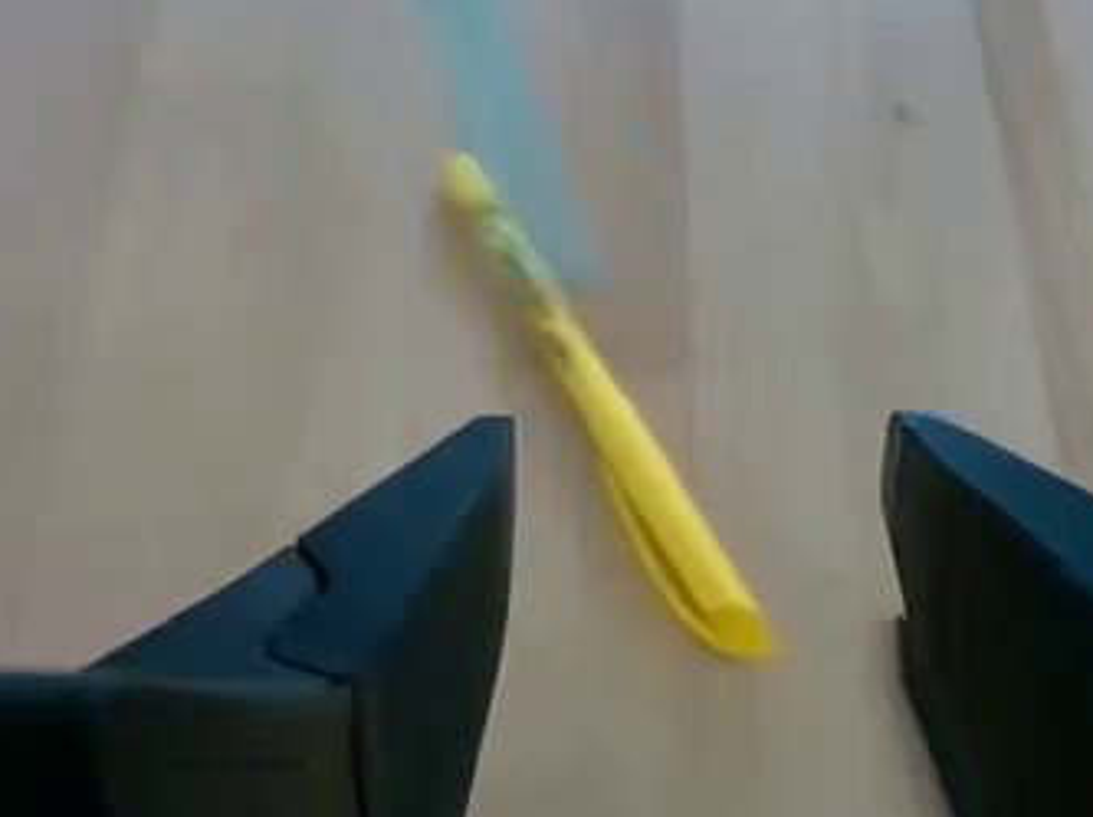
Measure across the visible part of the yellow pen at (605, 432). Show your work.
True size ≈ 13.6 cm
Opposite edges: (445, 172), (745, 658)
Size in pixels = √((745 - 445)² + (658 - 172)²) = 571 px
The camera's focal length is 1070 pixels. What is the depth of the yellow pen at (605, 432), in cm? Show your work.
Depth = focal length · true size / size in pixels = 1070 · 13.6 / 571 = 25.5 cm
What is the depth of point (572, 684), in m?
0.235
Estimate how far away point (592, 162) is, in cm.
27.9
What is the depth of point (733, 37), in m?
0.304
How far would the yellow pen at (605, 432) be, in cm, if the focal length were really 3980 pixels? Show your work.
Depth = focal length · true size / size in pixels = 3980 · 13.6 / 571 = 94.8 cm
